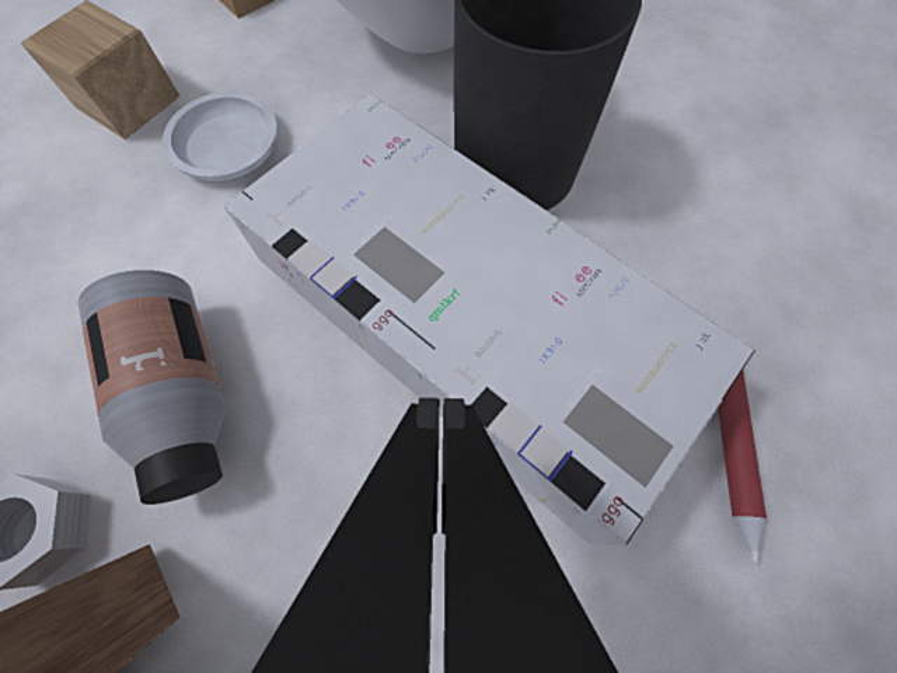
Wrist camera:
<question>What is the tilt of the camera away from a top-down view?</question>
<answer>Around 23 degrees</answer>
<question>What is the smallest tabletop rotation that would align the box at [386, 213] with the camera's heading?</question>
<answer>Around 50 degrees</answer>
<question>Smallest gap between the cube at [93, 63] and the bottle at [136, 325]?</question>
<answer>Around 0.134 metres</answer>
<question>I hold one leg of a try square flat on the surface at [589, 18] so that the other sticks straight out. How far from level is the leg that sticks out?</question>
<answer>Around 1 degree</answer>
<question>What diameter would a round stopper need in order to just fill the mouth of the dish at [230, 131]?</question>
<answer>Around 0.057 metres</answer>
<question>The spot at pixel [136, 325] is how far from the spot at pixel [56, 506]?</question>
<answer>Around 0.080 metres</answer>
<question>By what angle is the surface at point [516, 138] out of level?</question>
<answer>Around 89 degrees</answer>
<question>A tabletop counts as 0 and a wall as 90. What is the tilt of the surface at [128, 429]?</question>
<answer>Around 33 degrees</answer>
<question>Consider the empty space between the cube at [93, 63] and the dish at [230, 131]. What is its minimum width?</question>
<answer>Around 0.022 metres</answer>
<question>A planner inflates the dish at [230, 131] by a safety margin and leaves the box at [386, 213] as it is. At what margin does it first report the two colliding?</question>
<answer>Around 0.045 metres</answer>
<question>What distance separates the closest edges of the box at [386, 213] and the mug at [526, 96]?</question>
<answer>Around 0.012 metres</answer>
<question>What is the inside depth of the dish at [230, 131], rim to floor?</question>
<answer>Around 0.009 metres</answer>
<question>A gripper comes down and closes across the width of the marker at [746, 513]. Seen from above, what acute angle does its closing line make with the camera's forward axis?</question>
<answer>Around 85 degrees</answer>
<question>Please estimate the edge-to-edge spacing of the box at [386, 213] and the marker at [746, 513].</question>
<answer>Around 0.006 metres</answer>
